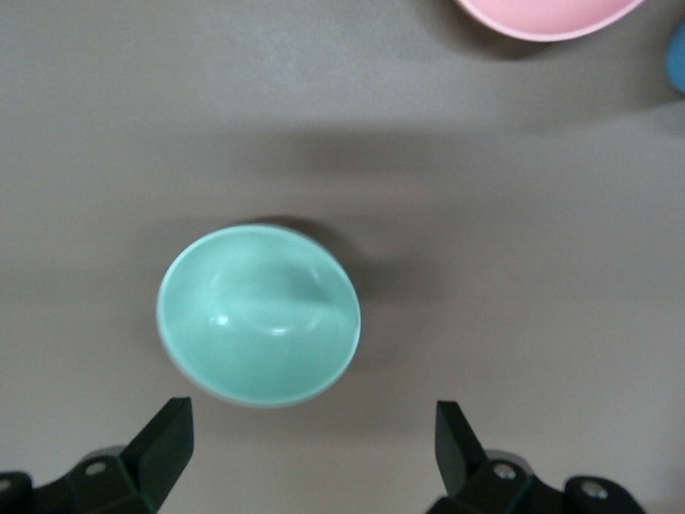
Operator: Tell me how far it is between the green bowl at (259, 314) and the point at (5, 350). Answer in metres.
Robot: 0.221
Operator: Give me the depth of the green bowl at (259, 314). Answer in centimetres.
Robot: 32.4
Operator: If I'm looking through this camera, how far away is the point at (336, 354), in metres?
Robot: 0.298
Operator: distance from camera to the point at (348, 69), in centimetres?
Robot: 26.7
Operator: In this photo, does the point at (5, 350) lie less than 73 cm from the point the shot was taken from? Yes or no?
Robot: Yes
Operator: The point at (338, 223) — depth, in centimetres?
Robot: 30.4
